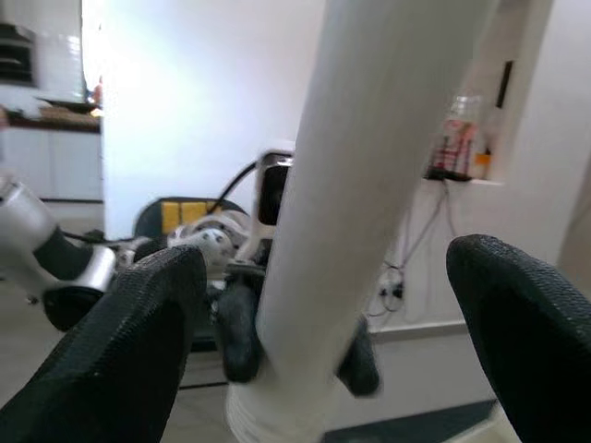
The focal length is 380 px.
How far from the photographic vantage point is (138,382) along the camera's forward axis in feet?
0.21

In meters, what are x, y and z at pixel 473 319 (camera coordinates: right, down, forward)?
(0.041, 0.024, 0.088)

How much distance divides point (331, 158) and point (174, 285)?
53 mm

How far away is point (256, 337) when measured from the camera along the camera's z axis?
0.494 ft

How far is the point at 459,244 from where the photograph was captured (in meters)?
0.10

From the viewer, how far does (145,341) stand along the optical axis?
6.6 cm

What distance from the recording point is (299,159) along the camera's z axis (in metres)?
0.11

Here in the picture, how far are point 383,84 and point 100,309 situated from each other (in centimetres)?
8.0

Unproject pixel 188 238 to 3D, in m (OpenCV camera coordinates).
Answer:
(-0.089, 0.016, 0.305)

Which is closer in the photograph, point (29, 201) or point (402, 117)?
point (402, 117)

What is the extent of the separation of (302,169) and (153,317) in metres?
0.06

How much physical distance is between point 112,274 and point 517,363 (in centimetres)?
35.2

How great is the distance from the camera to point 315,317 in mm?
131

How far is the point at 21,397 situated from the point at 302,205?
0.08 m

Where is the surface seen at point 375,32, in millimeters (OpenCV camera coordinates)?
(19, -45, 89)

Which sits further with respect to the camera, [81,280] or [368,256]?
[81,280]

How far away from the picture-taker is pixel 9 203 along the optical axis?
11.17 inches

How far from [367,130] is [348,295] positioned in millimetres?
57

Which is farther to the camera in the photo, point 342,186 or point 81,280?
point 81,280

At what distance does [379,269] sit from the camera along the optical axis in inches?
4.98

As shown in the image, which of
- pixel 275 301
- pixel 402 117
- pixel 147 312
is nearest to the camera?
pixel 147 312

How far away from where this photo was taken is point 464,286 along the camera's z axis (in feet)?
0.30

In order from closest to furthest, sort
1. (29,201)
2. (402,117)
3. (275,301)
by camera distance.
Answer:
(402,117) < (275,301) < (29,201)
